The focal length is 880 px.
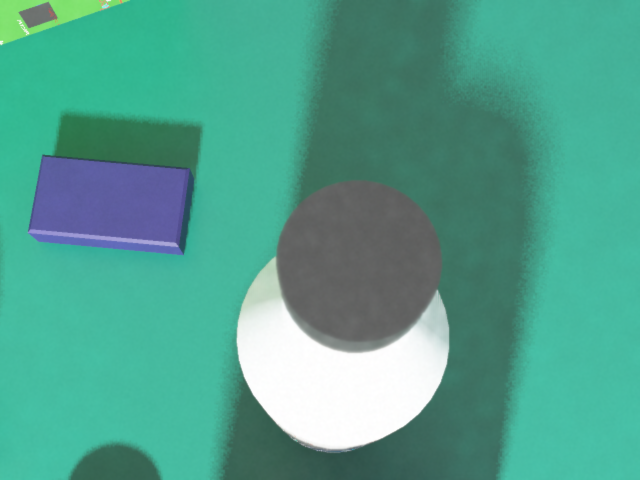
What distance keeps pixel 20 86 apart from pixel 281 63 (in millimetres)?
124

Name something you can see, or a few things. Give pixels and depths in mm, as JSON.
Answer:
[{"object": "block", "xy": [112, 204], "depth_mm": 384}]

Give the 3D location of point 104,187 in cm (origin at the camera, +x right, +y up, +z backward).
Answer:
(-9.4, 2.3, -38.5)

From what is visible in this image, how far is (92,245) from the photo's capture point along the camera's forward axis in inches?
15.49

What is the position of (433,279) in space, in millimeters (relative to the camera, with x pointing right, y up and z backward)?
(20, -7, -158)

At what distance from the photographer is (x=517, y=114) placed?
0.415m

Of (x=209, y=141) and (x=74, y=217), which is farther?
(x=209, y=141)

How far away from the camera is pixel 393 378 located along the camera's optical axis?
0.708 feet

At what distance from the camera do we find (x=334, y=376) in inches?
8.17

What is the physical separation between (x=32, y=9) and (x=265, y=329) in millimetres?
252

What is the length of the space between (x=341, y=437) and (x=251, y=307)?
43 mm

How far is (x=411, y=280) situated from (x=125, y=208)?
247 mm

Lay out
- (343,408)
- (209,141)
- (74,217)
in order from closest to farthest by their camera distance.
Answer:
1. (343,408)
2. (74,217)
3. (209,141)

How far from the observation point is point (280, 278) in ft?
0.519

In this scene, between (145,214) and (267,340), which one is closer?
(267,340)

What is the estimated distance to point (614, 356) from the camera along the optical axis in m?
0.386

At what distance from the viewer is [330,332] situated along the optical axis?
15.6cm

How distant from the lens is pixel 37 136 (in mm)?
411
